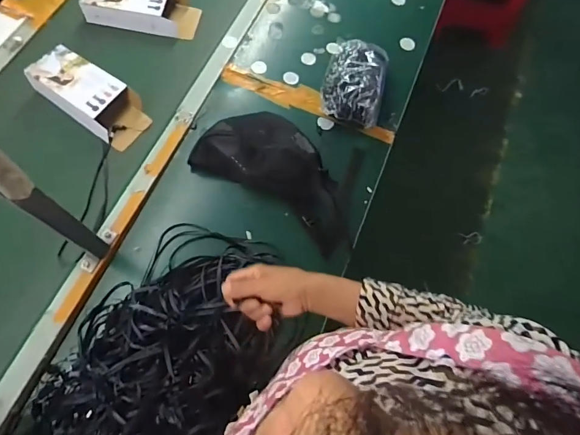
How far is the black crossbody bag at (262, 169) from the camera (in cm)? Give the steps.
Edges: (195, 142), (350, 243)
Actual size ~ 35.2 cm
Size in the image = sqrt((350 - 195)**2 + (243 - 142)**2) = 185 px
Focal length ~ 390 px
Distance = focal length * actual size / size in the image = 390 * 35.2 / 185 = 74.2 cm
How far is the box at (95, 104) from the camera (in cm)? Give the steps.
Edges: (39, 58), (141, 133)
Actual size ~ 25.9 cm
Size in the image = sqrt((141 - 39)**2 + (133 - 58)**2) = 127 px
Distance = focal length * actual size / size in the image = 390 * 25.9 / 127 = 79.5 cm
